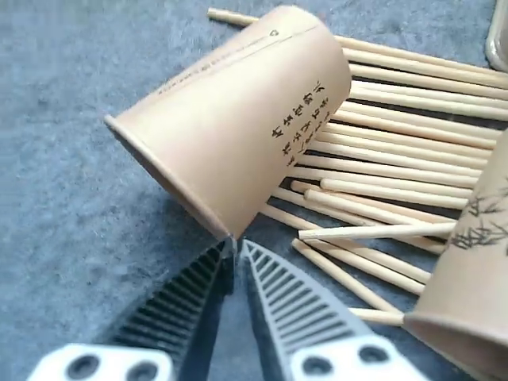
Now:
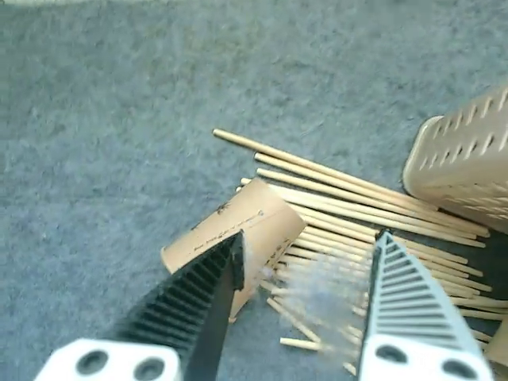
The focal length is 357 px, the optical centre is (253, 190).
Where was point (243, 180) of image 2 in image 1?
hidden
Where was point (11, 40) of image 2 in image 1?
out of view
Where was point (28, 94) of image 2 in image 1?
out of view
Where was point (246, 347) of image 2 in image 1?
hidden
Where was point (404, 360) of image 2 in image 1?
on the gripper
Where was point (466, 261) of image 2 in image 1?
out of view
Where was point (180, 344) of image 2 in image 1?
on the gripper
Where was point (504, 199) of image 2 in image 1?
out of view
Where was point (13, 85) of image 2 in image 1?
out of view
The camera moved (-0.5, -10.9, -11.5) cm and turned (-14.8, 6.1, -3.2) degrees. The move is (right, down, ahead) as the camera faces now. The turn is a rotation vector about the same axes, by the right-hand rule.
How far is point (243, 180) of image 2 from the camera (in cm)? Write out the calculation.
Match in image 1: hidden, so can't triangulate
Depth: about 29.5 cm
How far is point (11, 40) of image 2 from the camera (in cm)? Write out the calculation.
Match in image 1: out of view, so can't triangulate
Depth: about 31.5 cm
